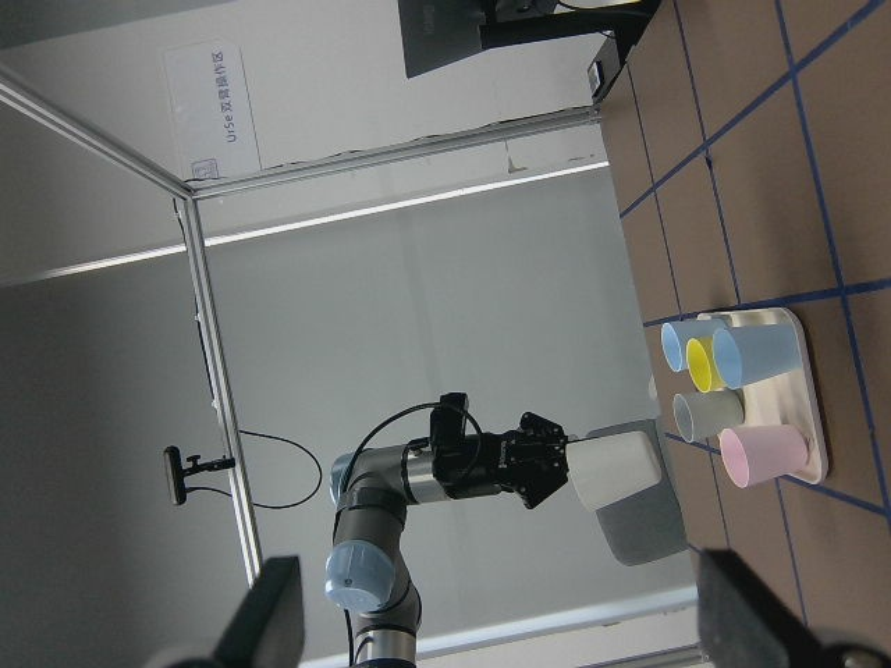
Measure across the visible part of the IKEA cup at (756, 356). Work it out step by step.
True span ≈ 6.4 cm
Endpoints: (749, 326), (762, 378)
Apparent span = √((762 - 749)² + (378 - 326)²) = 54 px
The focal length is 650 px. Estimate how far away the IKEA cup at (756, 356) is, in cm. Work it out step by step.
Distance = focal length × true span / apparent span = 650 × 6.4 / 54 = 77.0 cm
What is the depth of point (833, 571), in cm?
80.6
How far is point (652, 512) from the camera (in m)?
1.873
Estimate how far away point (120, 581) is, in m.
2.612
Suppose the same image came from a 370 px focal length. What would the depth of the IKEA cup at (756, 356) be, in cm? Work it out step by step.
Distance = focal length × true span / apparent span = 370 × 6.4 / 54 = 43.9 cm
